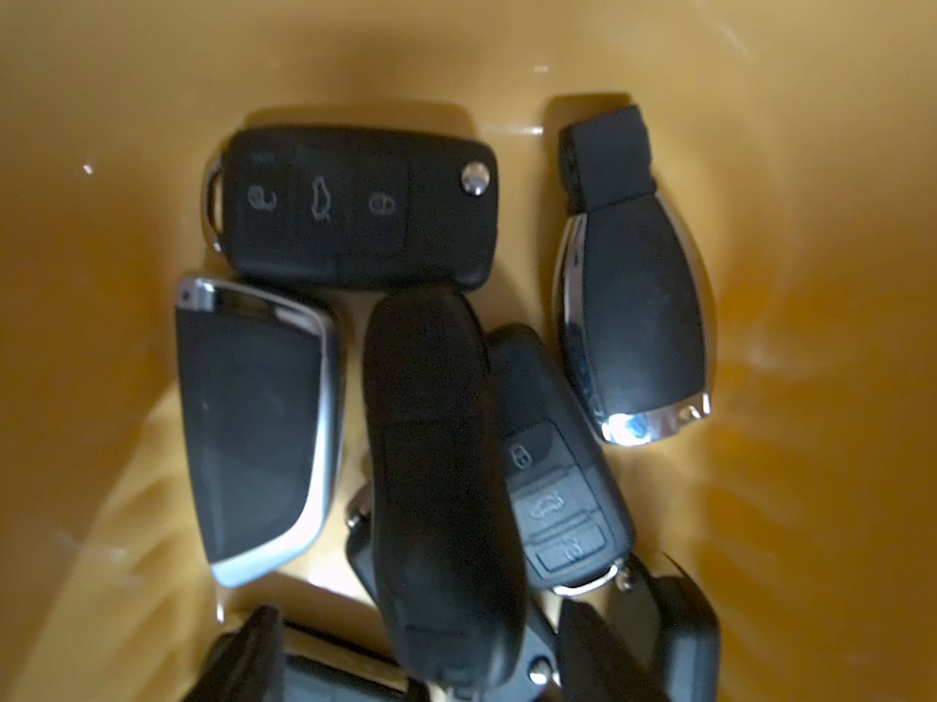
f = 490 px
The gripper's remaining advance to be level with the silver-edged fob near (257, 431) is 3.5 centimetres.
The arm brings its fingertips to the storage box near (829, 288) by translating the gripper 8.5 centimetres to the right, 5.4 centimetres up and 3.2 centimetres forward.
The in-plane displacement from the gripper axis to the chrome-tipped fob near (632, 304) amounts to 5.3 centimetres to the right and 4.5 centimetres up.
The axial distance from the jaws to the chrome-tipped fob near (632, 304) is 4.7 centimetres.
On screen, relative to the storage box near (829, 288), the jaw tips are lower.
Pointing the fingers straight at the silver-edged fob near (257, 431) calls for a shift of 3.8 centimetres to the left and 1.8 centimetres up.
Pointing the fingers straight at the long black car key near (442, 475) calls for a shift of 0.6 centimetres to the right and 2.4 centimetres up.
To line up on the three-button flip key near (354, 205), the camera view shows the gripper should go up.
